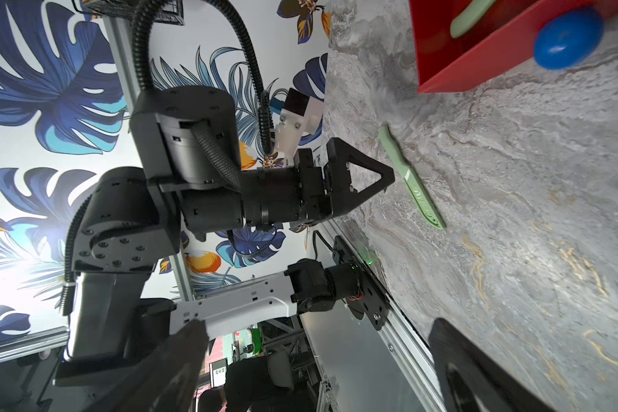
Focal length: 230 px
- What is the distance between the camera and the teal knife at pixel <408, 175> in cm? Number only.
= 32.1
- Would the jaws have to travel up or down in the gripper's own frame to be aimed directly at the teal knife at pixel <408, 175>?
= down
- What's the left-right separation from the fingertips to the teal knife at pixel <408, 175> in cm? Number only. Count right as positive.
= 12.2
